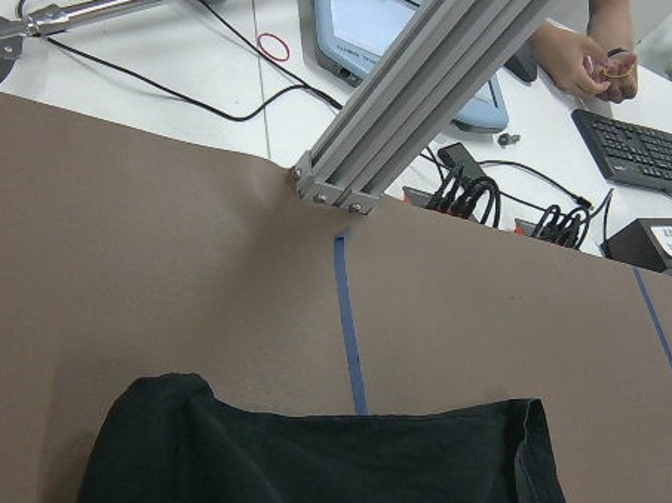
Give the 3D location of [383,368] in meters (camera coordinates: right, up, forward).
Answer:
(0.034, -0.084, 0.490)

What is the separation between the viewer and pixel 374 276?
535mm

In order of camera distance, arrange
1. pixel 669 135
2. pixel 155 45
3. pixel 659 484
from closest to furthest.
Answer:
pixel 659 484, pixel 155 45, pixel 669 135

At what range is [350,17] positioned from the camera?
893 mm

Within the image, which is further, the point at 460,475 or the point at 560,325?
the point at 560,325

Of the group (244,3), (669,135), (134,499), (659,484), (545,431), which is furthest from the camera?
(669,135)

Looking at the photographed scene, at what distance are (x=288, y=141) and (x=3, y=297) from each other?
40.6 cm

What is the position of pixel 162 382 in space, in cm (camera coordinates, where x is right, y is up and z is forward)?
(-8.9, -6.7, 35.7)

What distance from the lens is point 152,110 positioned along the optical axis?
663 mm

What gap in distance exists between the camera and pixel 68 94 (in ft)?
2.042

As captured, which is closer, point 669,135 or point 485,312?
point 485,312

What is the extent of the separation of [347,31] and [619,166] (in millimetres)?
514

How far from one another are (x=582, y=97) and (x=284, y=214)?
0.862m

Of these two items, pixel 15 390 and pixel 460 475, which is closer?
pixel 15 390

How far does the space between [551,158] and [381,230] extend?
553mm

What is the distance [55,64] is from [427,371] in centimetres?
42.7

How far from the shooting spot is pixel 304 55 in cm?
83.7

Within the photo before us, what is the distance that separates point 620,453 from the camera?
1.891 ft

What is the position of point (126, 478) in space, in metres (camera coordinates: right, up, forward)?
(-0.101, -0.110, 0.337)

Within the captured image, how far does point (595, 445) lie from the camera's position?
0.564 meters

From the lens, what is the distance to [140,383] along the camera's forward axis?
355 millimetres

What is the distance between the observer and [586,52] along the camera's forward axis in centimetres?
117.1

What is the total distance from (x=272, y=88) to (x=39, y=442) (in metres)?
0.511
